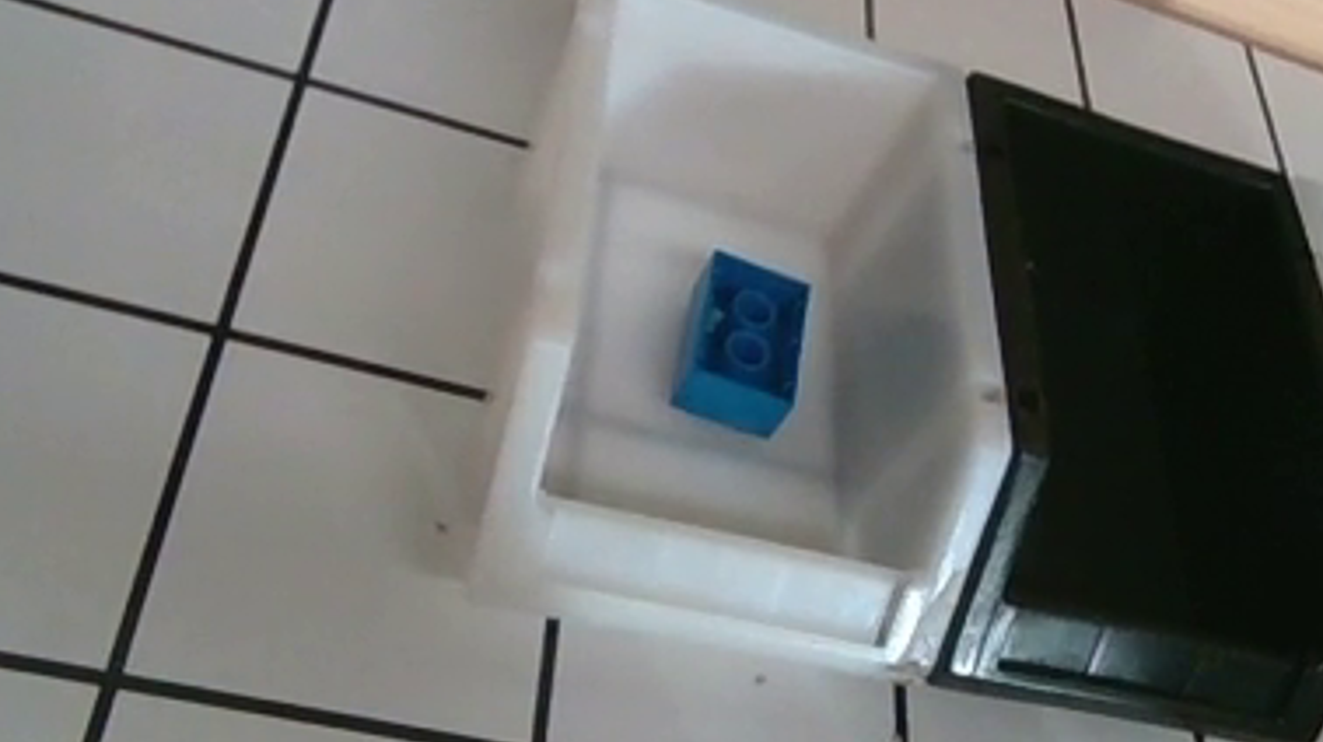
Q1. Do you know how wide the white bin at (x=701, y=127) is? In m, please.
A1. 0.122

Q2. Report the depth value at the white bin at (x=701, y=127). In m, please.
A2. 0.427

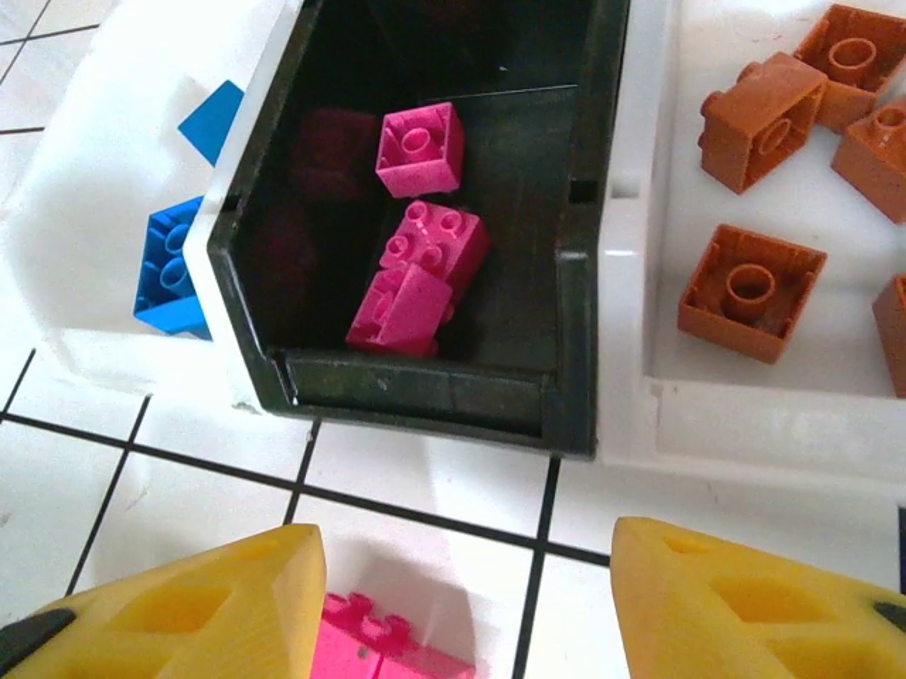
Q3. Do you know how wide the pink brick at (x=422, y=140) is? In m, please.
A3. 0.037

Q4. Report the depth value at the pink brick at (x=422, y=140). In m, please.
A4. 0.241

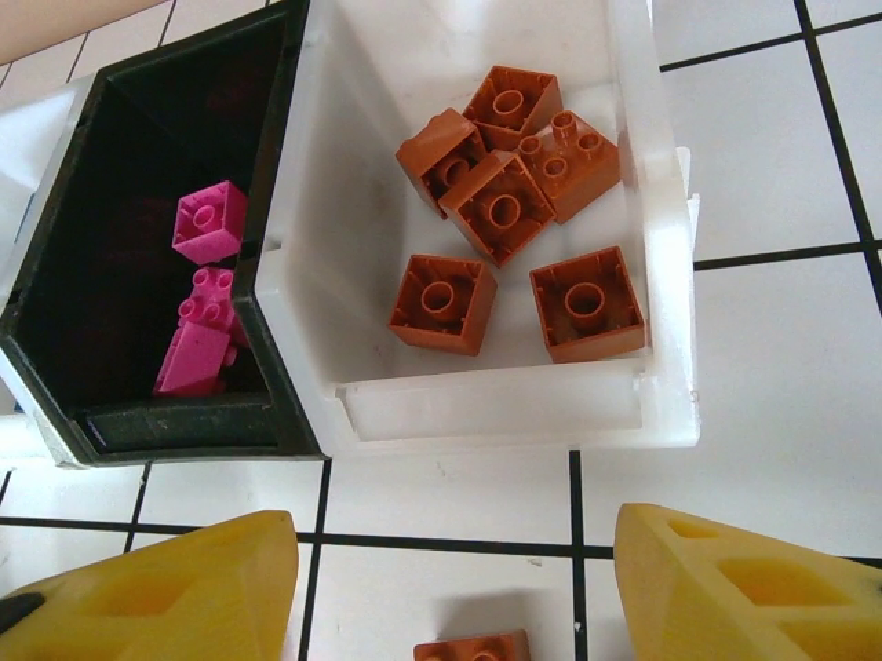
Q5. Do you know how wide the orange-brown brick at (x=571, y=159) is? In m, please.
A5. 0.030

Q6. Report the depth value at the white bin at (x=383, y=65). In m, please.
A6. 0.237

